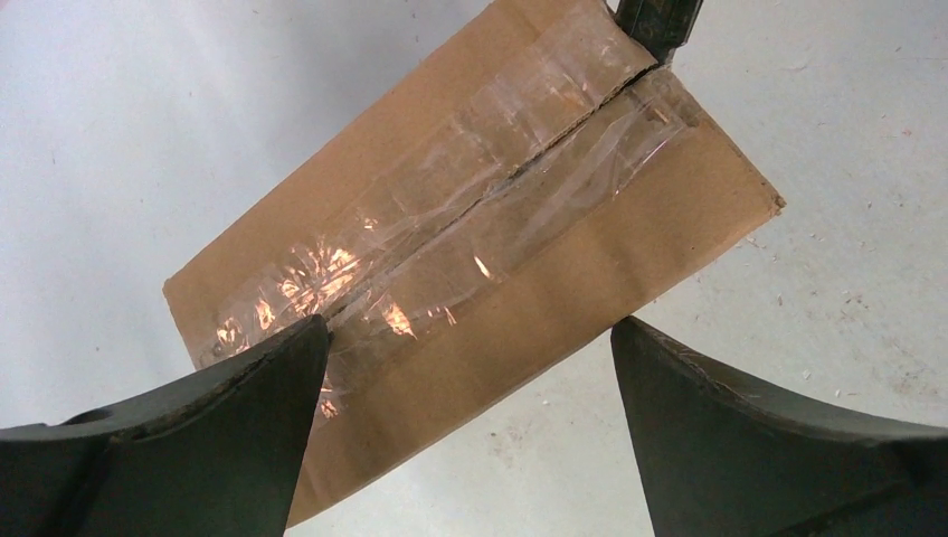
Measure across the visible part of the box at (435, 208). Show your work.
True size ≈ 9.8 cm
Endpoints: (369, 108), (542, 371)
Size in the image = sqrt((542 - 369)^2 + (371 - 108)^2) = 315 px
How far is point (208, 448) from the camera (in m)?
0.082
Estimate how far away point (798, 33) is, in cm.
22.0
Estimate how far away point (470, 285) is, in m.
0.138
